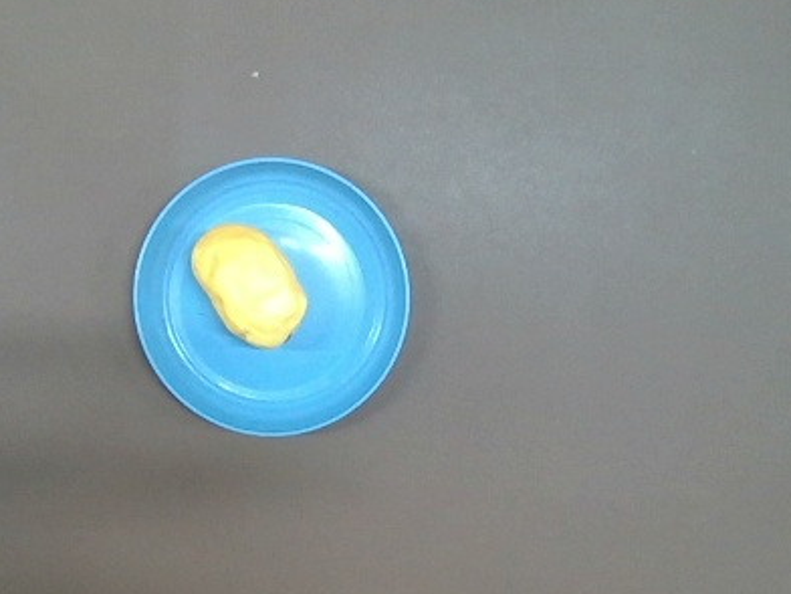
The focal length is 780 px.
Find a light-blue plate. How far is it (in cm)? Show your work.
Location: (299, 386)
Edge pixels: (271, 158), (271, 435)
Apparent size = 435 - 158 = 277 px
Actual size ~ 19.6 cm
Distance from the camera = focal length * actual size / apparent size = 780 * 19.6 / 277 = 55.2 cm
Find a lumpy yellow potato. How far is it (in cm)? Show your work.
Location: (251, 283)
Edge pixels: (216, 226), (285, 340)
Apparent size = sqrt((285 - 216)**2 + (340 - 226)**2) = 133 px
Actual size ~ 9.0 cm
Distance from the camera = focal length * actual size / apparent size = 780 * 9.0 / 133 = 52.8 cm
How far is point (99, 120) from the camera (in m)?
0.552
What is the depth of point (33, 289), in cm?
58.0
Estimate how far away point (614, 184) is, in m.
0.546
